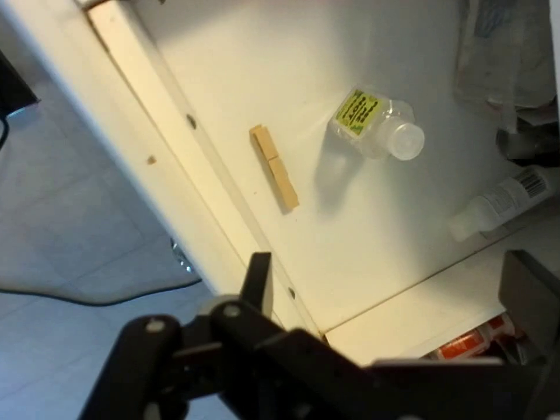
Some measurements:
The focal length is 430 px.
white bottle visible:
yes
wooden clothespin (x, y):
[274, 167]
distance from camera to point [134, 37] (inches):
8.9
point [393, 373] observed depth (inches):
3.5
